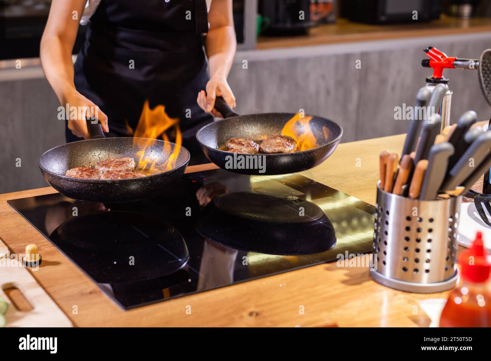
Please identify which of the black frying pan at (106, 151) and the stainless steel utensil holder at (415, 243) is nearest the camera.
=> The stainless steel utensil holder.
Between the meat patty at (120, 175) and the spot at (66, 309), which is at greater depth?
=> The meat patty at (120, 175).
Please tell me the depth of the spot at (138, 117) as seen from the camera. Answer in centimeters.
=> About 225.8 centimeters.
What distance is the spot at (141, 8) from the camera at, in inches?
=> About 86.4 inches.
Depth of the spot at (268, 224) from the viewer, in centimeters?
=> About 161.0 centimeters.
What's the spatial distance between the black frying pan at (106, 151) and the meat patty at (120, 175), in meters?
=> About 0.176 meters.
